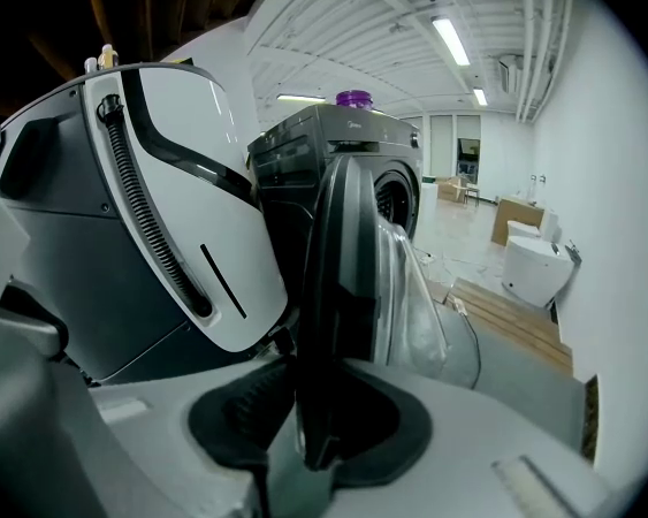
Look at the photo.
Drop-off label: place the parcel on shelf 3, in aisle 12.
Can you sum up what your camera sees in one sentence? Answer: A wide-angle view of a bright white room with a large white and grey machine with a ribbed hose, a dark front-loading washing machine and a toilet, with parts of a gripper in the foreground.
Can you tell if the point at x=424, y=211 is closer to the camera than the point at x=239, y=342? Answer: nope
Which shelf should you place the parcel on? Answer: The parcel should go on shelf 3.
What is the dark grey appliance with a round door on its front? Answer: A washing machine.
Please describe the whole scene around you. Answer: You are in a white room with strip lights and exposed pipes on the ceiling. A big white and dark grey machine with a black ribbed hose stands on the left, beside a dark appliance with a purple item on top. On the right are a white toilet, some brown boxes or panels and a plain white wall, with a doorway at the far end.
Depth reading at the washing machine at x=341, y=150? Round it. Answer: about 40 cm
